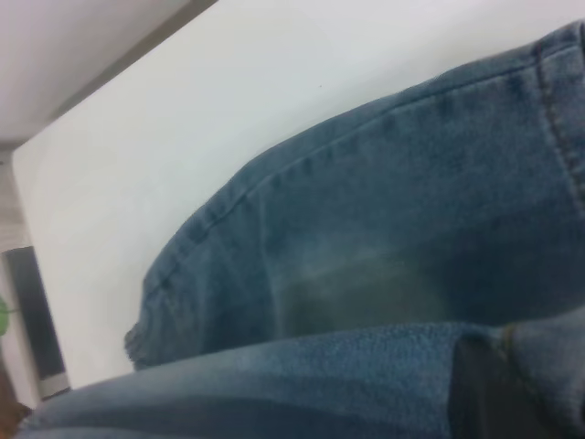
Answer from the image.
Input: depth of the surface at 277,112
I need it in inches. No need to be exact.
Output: Roughly 14 inches.
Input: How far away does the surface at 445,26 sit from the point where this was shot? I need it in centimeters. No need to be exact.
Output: I'd say 26 centimeters.
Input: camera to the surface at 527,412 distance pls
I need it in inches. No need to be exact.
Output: I'd say 4 inches.
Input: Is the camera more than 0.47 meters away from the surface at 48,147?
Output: yes
